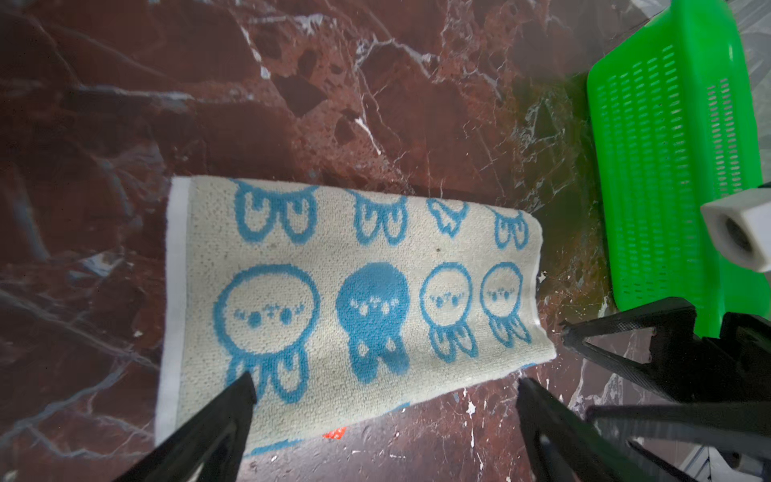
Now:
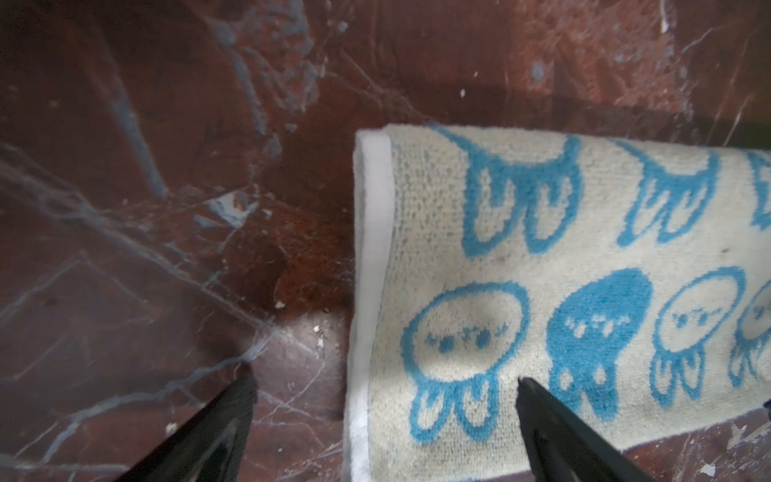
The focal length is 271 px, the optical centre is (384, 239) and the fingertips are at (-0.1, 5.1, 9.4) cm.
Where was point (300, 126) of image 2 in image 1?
[156, 209]
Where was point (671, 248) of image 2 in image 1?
[401, 248]
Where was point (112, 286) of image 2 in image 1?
out of view
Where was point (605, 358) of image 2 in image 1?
[391, 331]
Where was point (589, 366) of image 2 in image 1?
[379, 338]
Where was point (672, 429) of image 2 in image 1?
[458, 378]
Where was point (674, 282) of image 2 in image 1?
[418, 273]
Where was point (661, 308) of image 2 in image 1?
[419, 292]
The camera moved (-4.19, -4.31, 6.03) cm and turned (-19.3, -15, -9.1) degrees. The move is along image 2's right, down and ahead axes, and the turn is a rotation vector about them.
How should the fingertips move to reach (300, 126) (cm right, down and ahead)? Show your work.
Match in image 1: (156, 209)
Lens distortion: small
With the camera's turn undone = (156, 209) rotated by (19.3, 15, 9.1) degrees = (254, 93)
Disparity in x = 254 - 300 = -46 px
Pixels from centre = 254 - 384 = -130 px
Depth = (focal length * move right - pixels from centre * move ahead) / disparity = (271 * (-4.19) - (-130) * 6.03) / (-46) = (-1135.49 - (-783.9)) / (-46) = -351.59 / (-46) = 7.6 cm
Right of the camera ~ -2.4 cm
Down from the camera ~ -2.9 cm
Offset = (right, down, depth) - fingertips = (-2.4, -2.9, 7.6) - (-0.1, 5.1, 9.4) = (-2.3, -8.0, -1.8) cm
Between the fingers? no
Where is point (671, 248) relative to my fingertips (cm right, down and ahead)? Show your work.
Match in image 1: (401, 248)
Lens distortion: small
With the camera's turn undone = (401, 248) rotated by (19.3, 15, 9.1) degrees = (484, 161)
Disparity in x = 484 - 671 = -187 px
Pixels from centre = 484 - 384 = 100 px
Depth = (focal length * move right - pixels from centre * move ahead) / disparity = (271 * (-4.19) - 100 * 6.03) / (-187) = (-1135.49 - 603) / (-187) = -1738.49 / (-187) = 9.3 cm
Right of the camera = (x - centre x) * depth / focal length = (671 - 384) * 9.3 / 271 = 9.8 cm
Down from the camera = (y - centre y) * depth / focal length = (248 - 239) * 9.3 / 271 = 0.3 cm
Offset = (right, down, depth) - fingertips = (9.8, 0.3, 9.3) - (-0.1, 5.1, 9.4) = (9.9, -4.8, -0.1) cm
Between the fingers? no
